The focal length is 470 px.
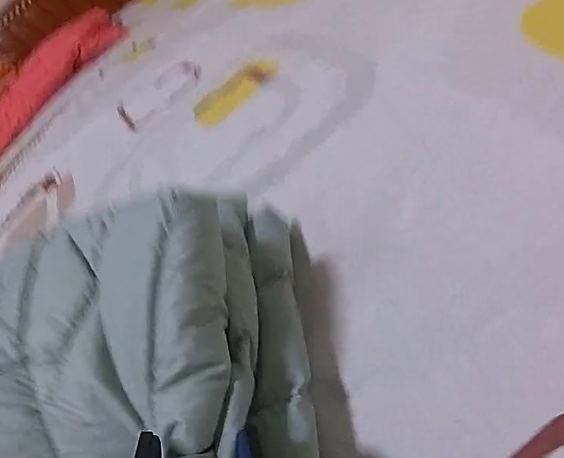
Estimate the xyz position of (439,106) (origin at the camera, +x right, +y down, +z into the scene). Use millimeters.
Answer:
(87, -70, 243)

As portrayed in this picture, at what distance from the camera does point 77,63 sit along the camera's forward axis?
120.3 cm

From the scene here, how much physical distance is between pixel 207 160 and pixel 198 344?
23.1 centimetres

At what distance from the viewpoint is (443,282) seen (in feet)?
0.560

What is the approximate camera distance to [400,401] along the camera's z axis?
0.147m

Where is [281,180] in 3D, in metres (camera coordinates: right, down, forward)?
(0.000, -0.028, 0.272)

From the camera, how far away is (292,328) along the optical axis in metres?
0.164

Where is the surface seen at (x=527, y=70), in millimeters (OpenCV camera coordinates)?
(138, -94, 226)

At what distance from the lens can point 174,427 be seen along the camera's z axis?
11.7 centimetres

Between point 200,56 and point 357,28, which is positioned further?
point 200,56

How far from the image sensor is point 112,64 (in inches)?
38.38

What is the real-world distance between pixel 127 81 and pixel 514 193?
2.210ft

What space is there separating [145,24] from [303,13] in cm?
84.7

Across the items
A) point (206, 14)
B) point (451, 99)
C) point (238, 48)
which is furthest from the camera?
point (206, 14)

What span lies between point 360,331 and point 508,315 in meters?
0.057

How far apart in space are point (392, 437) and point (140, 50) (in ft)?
2.989

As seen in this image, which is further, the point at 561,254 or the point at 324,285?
the point at 324,285

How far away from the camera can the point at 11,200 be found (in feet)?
2.204

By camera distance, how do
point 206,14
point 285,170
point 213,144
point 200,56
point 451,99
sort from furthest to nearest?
point 206,14 > point 200,56 > point 213,144 > point 285,170 > point 451,99

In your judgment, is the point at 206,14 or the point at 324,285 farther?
the point at 206,14

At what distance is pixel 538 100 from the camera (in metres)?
0.208

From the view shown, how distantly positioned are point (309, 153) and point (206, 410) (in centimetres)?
18.6

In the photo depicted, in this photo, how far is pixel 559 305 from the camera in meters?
0.139
